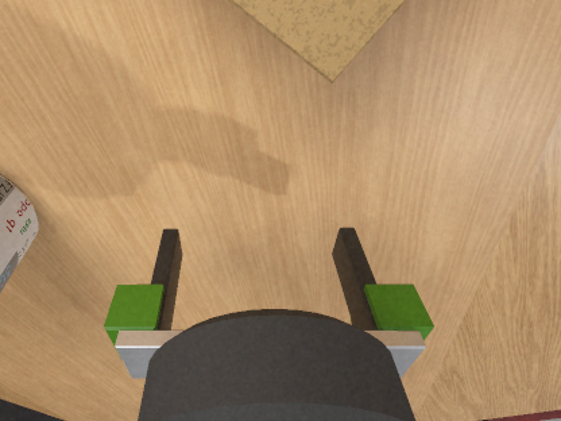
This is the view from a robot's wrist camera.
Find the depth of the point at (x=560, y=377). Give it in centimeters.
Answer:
Around 37 cm.
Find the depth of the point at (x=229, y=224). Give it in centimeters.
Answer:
Around 18 cm.
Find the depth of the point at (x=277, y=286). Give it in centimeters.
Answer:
Around 22 cm.
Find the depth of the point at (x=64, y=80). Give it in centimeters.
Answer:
Around 12 cm.
